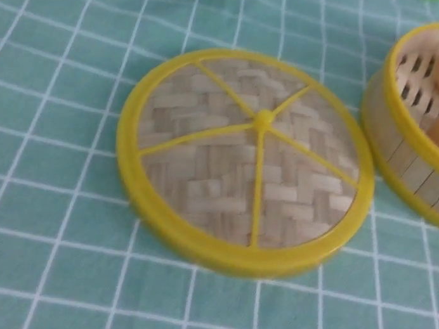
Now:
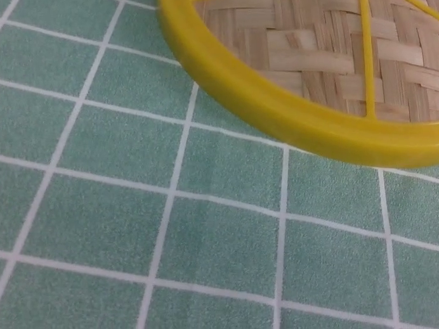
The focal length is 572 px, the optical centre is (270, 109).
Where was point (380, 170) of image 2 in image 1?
[259, 282]
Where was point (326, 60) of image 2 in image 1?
[227, 204]
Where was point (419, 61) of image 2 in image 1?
[294, 198]
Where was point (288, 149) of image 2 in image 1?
[196, 270]
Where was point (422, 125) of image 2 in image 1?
[289, 249]
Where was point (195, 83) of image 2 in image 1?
[137, 219]
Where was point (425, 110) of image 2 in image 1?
[293, 237]
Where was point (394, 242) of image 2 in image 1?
out of view
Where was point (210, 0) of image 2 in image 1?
[150, 157]
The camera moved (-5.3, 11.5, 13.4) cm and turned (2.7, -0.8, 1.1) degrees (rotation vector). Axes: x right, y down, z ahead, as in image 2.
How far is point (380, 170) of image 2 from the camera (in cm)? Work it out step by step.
Same point in image 1: (259, 282)
Lens distortion: small
With the camera's turn undone = (259, 282) rotated by (-2.7, 0.8, -1.1) degrees = (271, 312)
Disparity in y = 312 − 170 = 142 px
Pixels from centre = 312 − 109 = 203 px
Depth = (focal length × move down − pixels from centre × move ahead) / disparity = (572 × 11.5 − 203 × 13.4) / 142 = (6578 − 2720.2) / 142 = 3857.8 / 142 = 27.2 cm
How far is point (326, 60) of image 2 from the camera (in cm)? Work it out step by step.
Same point in image 1: (227, 204)
Lens distortion: small
With the camera's turn undone = (227, 204) rotated by (-2.7, 0.8, -1.1) degrees = (237, 233)
Disparity in y = 233 − 60 = 173 px
Pixels from centre = 233 − 109 = 124 px
Depth = (focal length × move down − pixels from centre × move ahead) / disparity = (572 × 11.5 − 124 × 13.4) / 173 = (6578 − 1661.6) / 173 = 4916.4 / 173 = 28.4 cm
